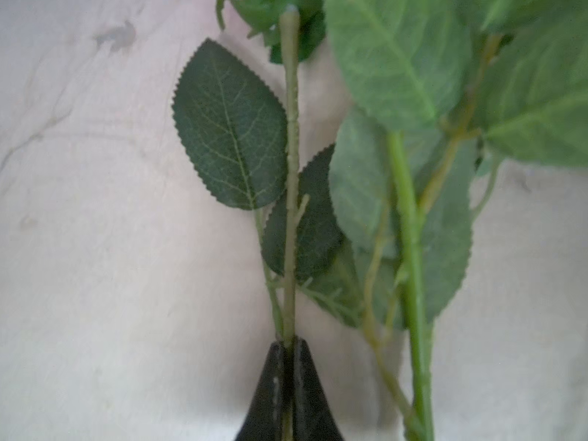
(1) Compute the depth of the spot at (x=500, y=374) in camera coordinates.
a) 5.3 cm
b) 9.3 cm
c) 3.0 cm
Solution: b)
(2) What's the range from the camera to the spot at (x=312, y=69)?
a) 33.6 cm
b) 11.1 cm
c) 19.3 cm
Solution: b)
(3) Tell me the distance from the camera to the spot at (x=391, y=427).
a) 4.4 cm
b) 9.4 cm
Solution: b)
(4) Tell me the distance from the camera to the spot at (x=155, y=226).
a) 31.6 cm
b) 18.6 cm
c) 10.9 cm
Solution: c)
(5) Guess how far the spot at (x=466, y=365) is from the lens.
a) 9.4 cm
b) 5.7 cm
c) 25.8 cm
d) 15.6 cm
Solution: a)
